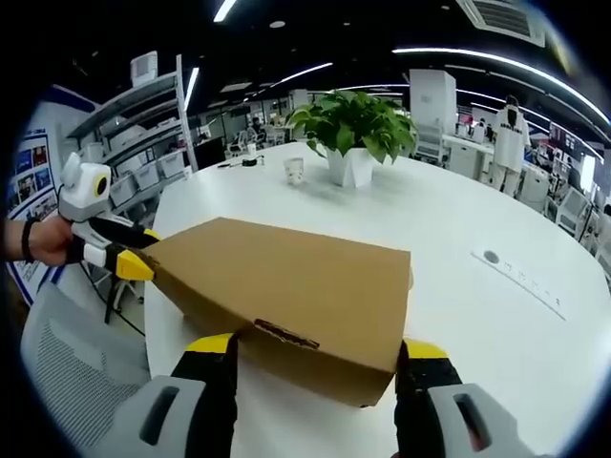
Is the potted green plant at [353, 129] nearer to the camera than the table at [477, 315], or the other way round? The table.
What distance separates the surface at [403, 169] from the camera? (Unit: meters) 0.759 m.
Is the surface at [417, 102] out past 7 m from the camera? No.
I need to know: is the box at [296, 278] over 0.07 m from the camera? Yes.
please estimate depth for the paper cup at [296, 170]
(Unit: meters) 0.639 m.
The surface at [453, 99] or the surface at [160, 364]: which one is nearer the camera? The surface at [160, 364].
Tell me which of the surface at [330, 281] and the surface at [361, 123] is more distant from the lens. The surface at [361, 123].
